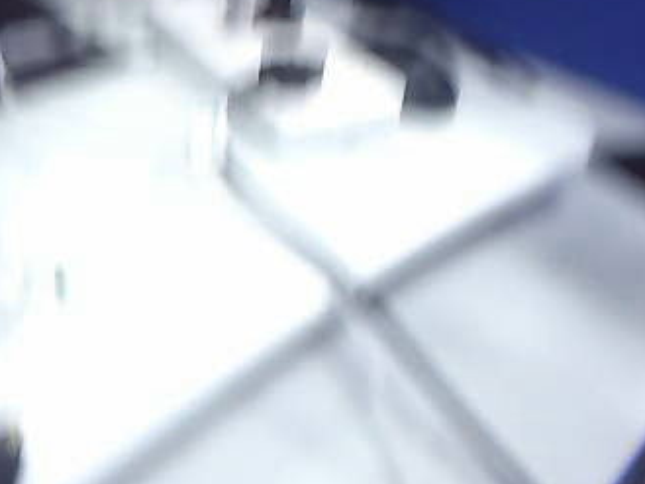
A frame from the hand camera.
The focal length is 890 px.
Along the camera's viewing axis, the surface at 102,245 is 395 mm out.
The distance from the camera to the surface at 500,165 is 511 mm.
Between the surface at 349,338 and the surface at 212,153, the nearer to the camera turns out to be the surface at 349,338.
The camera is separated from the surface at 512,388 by 401 mm.
